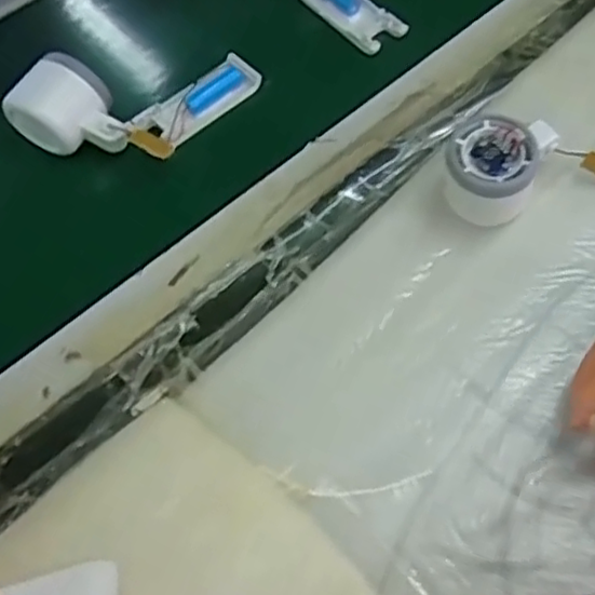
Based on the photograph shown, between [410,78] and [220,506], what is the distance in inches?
13.16

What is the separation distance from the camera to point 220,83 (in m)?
0.55

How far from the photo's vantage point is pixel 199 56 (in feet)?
2.27

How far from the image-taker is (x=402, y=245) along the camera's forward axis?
1.558ft

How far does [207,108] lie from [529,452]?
338mm

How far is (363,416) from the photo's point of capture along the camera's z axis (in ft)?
1.39

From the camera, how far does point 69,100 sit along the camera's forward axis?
0.52m

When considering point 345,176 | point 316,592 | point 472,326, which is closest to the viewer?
point 316,592

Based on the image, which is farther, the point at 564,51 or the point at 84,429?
the point at 564,51

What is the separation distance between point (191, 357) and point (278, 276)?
0.248 feet

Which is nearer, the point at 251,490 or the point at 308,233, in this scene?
the point at 251,490

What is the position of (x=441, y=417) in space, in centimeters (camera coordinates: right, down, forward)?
(8.4, 7.0, 41.6)

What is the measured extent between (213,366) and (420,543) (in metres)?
0.16

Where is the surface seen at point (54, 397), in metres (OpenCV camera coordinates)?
(-0.146, 0.060, 0.459)

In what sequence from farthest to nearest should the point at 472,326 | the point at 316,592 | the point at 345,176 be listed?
the point at 345,176 > the point at 472,326 > the point at 316,592

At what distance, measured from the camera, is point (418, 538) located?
1.267 feet

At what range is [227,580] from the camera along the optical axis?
0.39 meters

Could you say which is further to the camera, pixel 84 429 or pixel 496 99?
pixel 496 99

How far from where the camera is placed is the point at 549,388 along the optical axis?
1.358 ft

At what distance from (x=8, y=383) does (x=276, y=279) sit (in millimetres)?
176

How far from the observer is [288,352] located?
0.45m

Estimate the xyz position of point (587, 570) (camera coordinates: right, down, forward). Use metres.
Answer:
(0.147, 0.138, 0.359)

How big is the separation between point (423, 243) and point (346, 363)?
102mm
